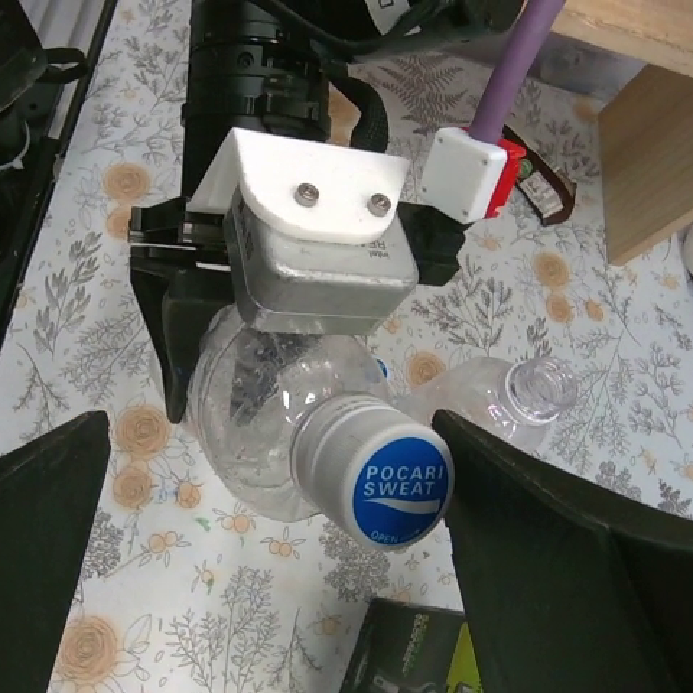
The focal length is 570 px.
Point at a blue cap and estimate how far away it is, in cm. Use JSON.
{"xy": [403, 485], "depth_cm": 12.1}
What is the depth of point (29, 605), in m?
0.102
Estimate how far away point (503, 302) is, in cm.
52.3
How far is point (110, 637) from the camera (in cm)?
37.0
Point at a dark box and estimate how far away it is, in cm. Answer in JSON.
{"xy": [417, 650], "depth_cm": 31.5}
